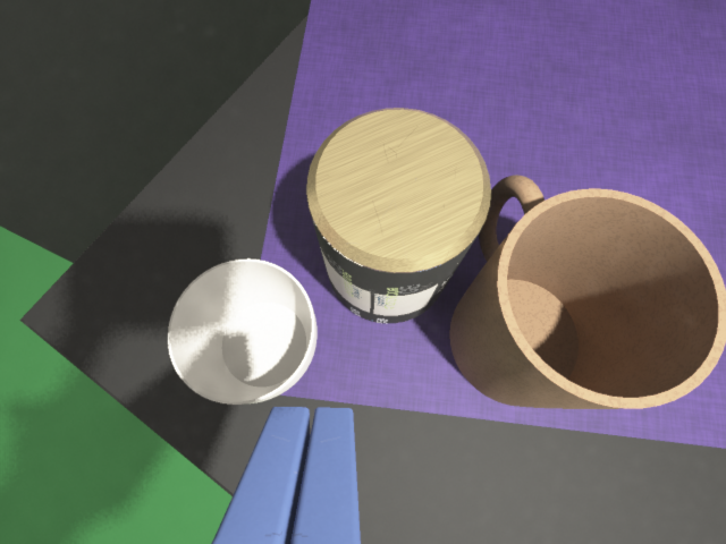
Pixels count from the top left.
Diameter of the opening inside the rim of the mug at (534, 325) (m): 0.075
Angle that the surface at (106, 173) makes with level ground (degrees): 90
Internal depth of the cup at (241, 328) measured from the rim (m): 0.050
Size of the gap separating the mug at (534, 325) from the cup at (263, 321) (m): 0.073
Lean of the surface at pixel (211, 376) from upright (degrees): 13
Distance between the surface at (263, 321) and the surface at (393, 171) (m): 0.133
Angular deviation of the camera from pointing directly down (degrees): 18
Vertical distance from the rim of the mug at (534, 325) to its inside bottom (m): 0.106
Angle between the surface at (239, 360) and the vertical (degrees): 90
